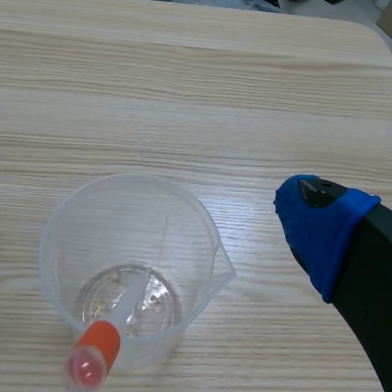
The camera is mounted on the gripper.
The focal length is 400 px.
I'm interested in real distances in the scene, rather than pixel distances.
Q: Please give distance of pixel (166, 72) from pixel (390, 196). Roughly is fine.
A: Approx. 22 cm
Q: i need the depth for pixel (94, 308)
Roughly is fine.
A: Approx. 24 cm
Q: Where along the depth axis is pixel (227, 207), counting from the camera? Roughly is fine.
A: Approx. 29 cm
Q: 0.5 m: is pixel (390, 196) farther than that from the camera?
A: No
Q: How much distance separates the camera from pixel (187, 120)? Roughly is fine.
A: Approx. 33 cm
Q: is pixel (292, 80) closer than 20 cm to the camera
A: No
